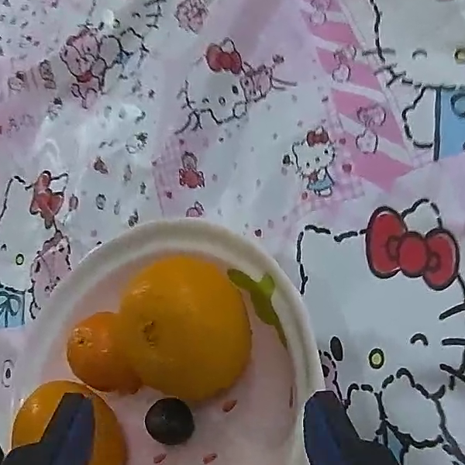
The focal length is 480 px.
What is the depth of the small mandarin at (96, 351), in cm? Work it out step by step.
Actual size ≈ 4.1 cm
Opposite edges: (85, 319), (110, 391)
Size in pixels = √((110 - 85)² + (391 - 319)²) = 76 px
Depth = focal length × actual size / size in pixels = 480 × 4.1 / 76 = 25.9 cm
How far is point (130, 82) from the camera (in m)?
0.34
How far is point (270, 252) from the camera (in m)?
0.23
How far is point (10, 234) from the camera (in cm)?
36.5
